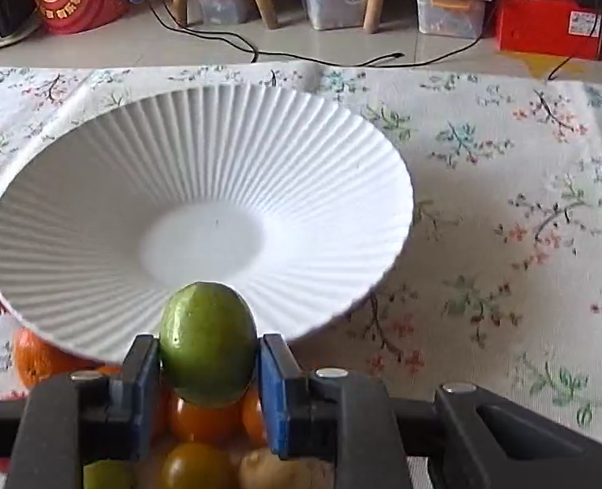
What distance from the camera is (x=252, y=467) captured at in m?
0.20

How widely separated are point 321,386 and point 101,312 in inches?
6.69

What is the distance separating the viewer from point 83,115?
0.41 meters

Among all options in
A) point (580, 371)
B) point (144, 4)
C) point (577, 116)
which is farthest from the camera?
point (144, 4)

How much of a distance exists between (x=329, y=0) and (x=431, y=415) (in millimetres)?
1230

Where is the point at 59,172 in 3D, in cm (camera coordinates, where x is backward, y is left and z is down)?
(-31.1, 13.6, -4.1)

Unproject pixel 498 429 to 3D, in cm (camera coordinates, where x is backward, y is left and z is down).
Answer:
(-8.5, -3.1, 2.9)

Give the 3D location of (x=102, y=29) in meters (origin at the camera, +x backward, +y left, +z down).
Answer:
(-1.344, 0.488, -0.541)

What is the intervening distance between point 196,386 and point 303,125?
228 mm

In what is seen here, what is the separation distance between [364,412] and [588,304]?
0.723 feet

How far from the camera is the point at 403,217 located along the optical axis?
10.29 inches

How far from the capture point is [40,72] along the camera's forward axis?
0.49 metres

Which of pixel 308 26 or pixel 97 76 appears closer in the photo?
pixel 97 76

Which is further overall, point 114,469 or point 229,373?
point 114,469

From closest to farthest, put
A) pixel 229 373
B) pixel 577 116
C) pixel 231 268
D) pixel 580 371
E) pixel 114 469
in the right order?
pixel 229 373 → pixel 114 469 → pixel 580 371 → pixel 231 268 → pixel 577 116

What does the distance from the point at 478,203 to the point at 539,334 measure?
0.305 ft

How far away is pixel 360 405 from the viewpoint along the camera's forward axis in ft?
0.29

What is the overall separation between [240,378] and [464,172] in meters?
0.25

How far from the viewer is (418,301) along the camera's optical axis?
274 millimetres

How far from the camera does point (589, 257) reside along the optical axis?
11.13 inches

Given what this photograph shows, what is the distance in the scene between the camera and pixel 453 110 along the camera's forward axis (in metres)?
0.39

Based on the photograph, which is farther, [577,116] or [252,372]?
[577,116]

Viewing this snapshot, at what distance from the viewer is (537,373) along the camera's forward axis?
0.788ft
